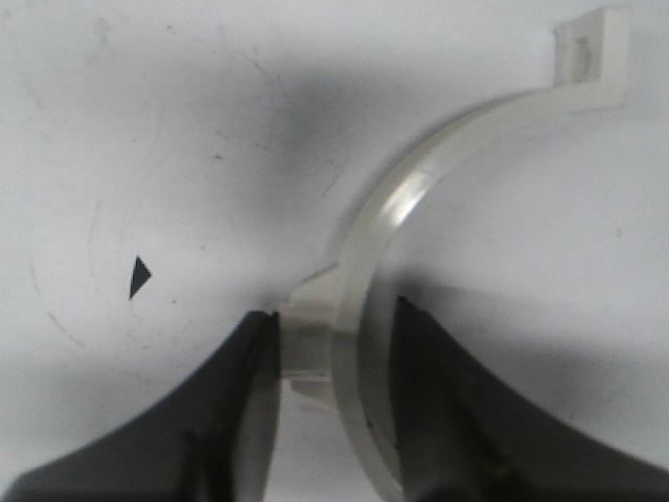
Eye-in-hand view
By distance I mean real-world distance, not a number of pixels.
Q1. How far are the point at (x=100, y=215) and the point at (x=113, y=334) from each other?
A1. Somewhere around 3.0 centimetres.

Q2. Depth to the point at (x=3, y=333), please.
A2. Depth: 12.9 centimetres.

Q3. What's the depth to the point at (x=638, y=156)?
A3. Close to 13.3 centimetres.

Q4. Find the depth of the point at (x=8, y=197).
A4. The depth is 12.5 centimetres.

Q5. how much behind the point at (x=488, y=398) is the point at (x=100, y=215)
A5. It's 4.7 centimetres deeper.

Q6. Estimate the camera's range to the point at (x=390, y=338).
A6. The camera is 13.5 centimetres from the point at (x=390, y=338).

Q7. From where this photo was taken, how far away is the point at (x=113, y=334)?
A7. It's about 13.1 centimetres away.

